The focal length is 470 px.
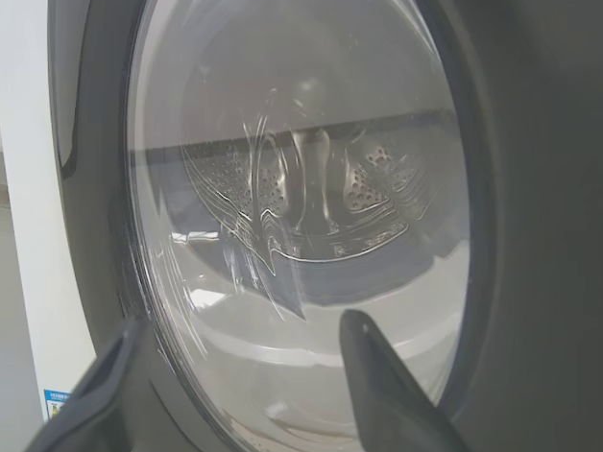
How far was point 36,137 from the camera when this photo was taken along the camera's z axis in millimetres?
411

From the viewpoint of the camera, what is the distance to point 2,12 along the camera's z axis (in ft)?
1.196

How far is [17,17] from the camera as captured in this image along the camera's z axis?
367 mm

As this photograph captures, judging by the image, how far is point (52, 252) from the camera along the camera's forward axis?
17.83 inches

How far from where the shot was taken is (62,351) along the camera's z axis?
507 millimetres
